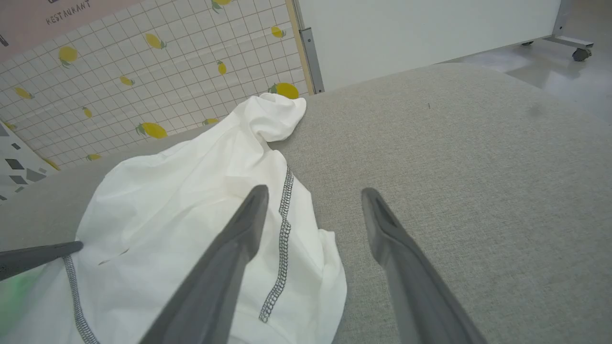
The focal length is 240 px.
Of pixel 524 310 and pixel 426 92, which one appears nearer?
pixel 524 310

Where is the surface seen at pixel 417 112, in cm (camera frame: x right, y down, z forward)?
(14.8, -7.7, 31.5)

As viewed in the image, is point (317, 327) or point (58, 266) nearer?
point (317, 327)

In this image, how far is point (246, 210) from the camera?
0.298 ft

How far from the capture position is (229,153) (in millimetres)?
286

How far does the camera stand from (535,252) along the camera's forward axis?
158 millimetres

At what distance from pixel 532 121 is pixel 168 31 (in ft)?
3.240

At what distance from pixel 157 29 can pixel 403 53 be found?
3.181ft

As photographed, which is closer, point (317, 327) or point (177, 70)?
point (317, 327)

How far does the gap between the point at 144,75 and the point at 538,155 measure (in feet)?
3.605

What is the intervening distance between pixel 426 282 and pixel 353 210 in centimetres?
15.2

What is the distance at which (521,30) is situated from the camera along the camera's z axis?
1.026 metres

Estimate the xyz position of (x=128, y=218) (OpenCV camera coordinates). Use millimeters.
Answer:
(-192, 52, 251)

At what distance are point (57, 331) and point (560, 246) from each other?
422 mm

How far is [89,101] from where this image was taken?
2.939 ft

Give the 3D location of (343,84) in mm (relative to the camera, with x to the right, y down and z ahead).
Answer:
(170, -397, 1090)

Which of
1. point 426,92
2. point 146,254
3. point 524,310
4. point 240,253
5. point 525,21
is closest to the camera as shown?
point 240,253

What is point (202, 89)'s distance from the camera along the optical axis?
91.5 centimetres

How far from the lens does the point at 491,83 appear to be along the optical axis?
337mm

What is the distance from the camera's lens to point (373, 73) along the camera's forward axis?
3.520ft

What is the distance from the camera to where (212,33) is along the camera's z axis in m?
0.802

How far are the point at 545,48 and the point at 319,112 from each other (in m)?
1.538

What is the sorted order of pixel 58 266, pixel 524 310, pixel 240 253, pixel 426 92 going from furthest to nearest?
pixel 426 92 > pixel 58 266 > pixel 524 310 > pixel 240 253
